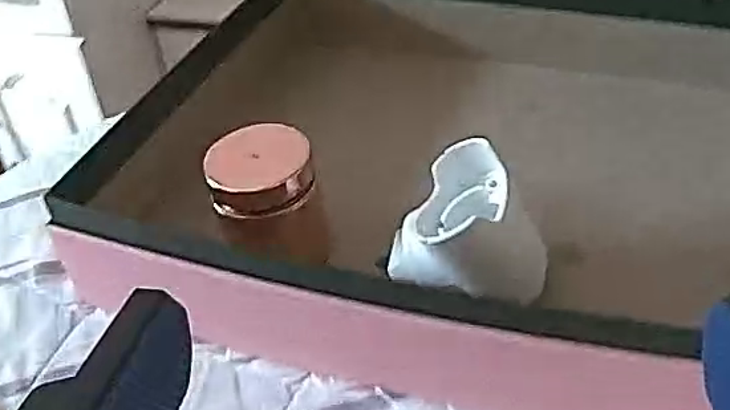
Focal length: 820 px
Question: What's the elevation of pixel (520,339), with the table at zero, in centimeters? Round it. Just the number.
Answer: 4

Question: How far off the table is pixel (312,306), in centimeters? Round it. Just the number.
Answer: 4

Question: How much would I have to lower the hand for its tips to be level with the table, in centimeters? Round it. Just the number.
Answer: 14

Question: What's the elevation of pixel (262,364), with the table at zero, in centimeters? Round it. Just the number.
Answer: 0

